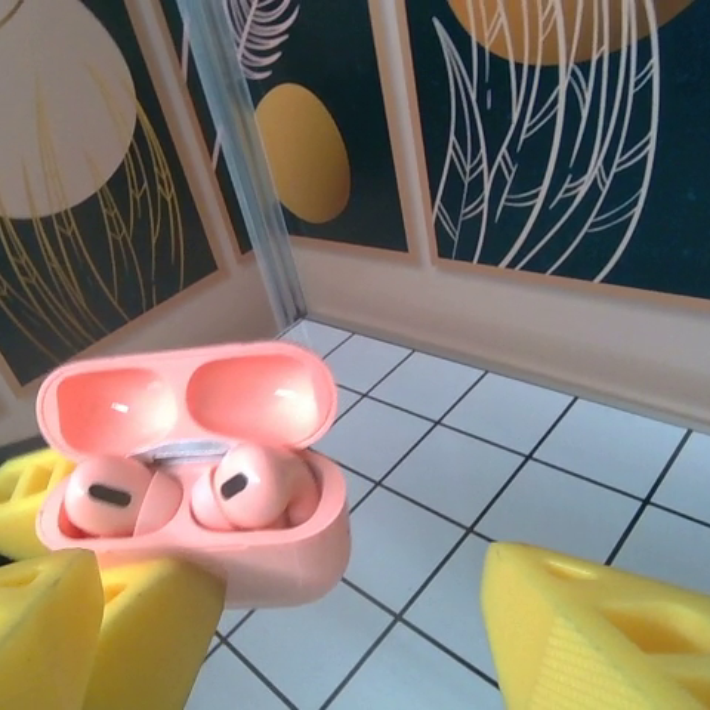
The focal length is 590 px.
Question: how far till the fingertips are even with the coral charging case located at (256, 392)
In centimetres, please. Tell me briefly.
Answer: 3.3 cm ahead.

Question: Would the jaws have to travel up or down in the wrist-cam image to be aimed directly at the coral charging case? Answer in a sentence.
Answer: That's a move up.

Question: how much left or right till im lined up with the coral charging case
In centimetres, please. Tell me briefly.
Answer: About 0.6 cm to the left, I think.

